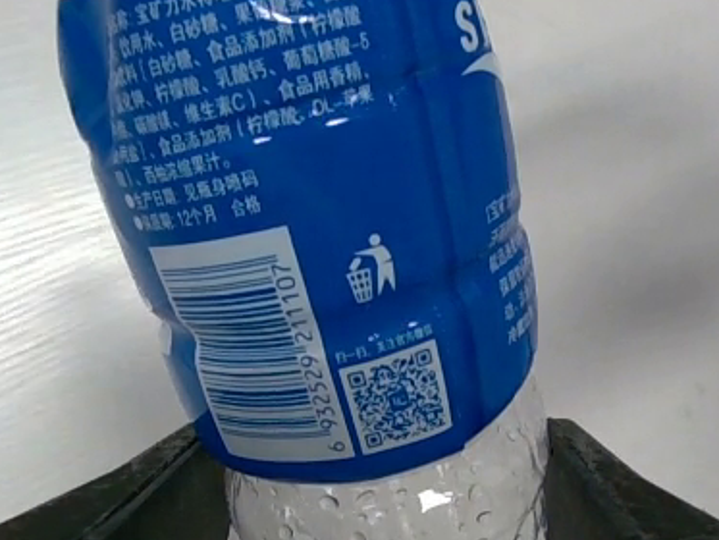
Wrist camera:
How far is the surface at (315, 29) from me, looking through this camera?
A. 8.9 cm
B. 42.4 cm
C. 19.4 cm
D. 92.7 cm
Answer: A
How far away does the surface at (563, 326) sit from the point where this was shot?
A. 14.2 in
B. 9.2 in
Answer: A
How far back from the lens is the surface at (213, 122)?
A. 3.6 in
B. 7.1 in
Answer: A
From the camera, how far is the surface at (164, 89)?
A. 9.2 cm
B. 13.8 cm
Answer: A
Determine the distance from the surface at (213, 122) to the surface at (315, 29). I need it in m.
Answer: 0.016 m
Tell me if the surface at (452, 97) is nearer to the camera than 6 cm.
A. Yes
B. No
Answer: B
